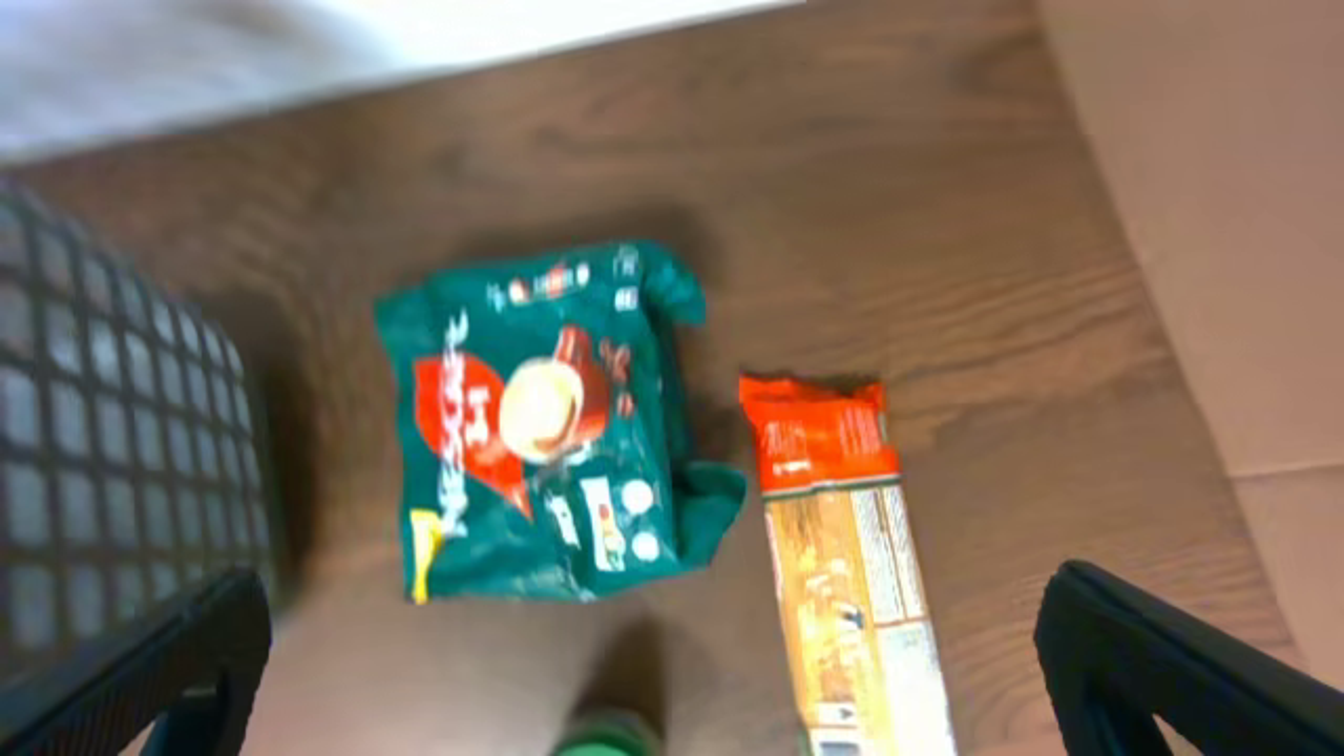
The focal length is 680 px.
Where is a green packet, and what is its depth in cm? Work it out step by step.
Pixel: (568, 505)
Edges: (544, 258), (582, 600)
Size in pixels = sqrt((582 - 544)^2 + (600 - 258)^2) = 344 px
True size: about 19.1 cm
Distance from the camera = focal length * true size / size in pixels = 680 * 19.1 / 344 = 37.8 cm
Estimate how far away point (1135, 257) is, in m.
0.472
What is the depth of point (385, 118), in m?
0.509
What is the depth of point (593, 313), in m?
0.372
